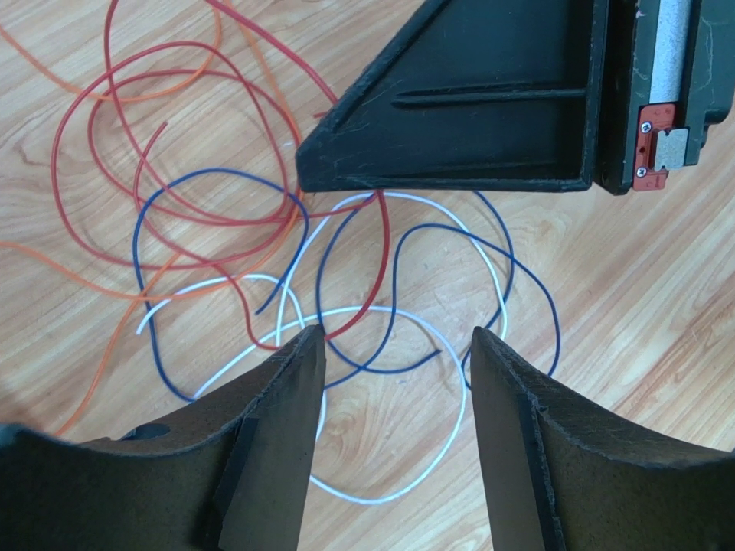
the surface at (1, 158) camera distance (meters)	0.255
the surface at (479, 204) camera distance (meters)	0.277
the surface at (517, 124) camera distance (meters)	0.130
